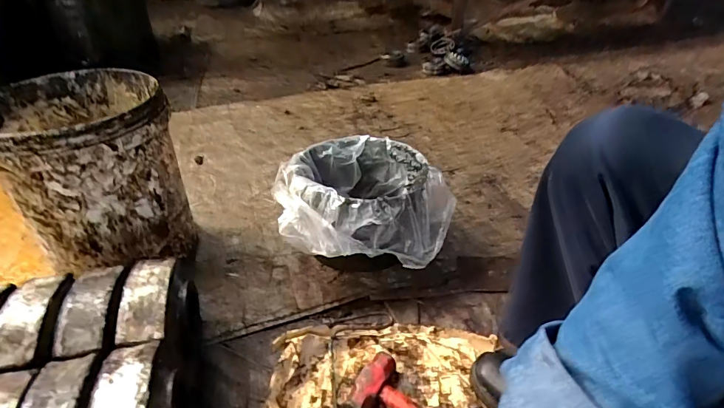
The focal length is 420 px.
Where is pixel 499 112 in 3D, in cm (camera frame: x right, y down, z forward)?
(40.7, -26.9, 123.1)

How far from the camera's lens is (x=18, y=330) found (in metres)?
0.539

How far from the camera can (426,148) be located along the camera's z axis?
1112mm

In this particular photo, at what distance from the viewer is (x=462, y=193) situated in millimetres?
1014

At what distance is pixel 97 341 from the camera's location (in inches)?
21.52

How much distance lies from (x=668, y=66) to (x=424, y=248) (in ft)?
4.191

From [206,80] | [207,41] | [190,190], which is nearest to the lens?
[190,190]

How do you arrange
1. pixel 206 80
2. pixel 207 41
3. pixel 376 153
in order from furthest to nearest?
pixel 207 41 → pixel 206 80 → pixel 376 153

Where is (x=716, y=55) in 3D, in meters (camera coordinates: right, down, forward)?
(1.256, -0.528, 1.478)

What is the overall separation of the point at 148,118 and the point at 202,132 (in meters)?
0.590

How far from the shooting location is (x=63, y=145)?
0.611 metres

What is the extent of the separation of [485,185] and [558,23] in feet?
3.055

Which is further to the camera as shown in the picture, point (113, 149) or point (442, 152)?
point (442, 152)

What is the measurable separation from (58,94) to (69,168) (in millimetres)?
292

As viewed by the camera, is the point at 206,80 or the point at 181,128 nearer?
the point at 181,128

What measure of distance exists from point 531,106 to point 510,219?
498 mm

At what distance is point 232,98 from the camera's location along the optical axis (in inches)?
55.09

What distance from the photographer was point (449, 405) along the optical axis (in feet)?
2.098

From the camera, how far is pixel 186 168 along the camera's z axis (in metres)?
1.098

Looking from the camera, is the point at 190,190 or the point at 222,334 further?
the point at 190,190

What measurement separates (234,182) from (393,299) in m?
0.537

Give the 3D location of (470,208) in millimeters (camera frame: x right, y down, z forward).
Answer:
(255, 11, 982)

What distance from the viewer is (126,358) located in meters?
0.524
